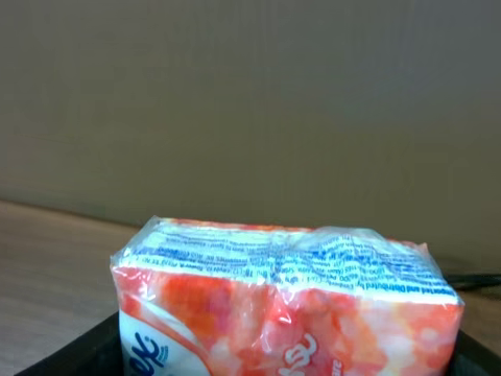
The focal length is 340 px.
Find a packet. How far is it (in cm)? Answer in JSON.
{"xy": [254, 301], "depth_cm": 6.5}
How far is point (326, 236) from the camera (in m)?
0.08
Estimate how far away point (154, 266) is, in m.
0.07
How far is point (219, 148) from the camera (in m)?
0.27
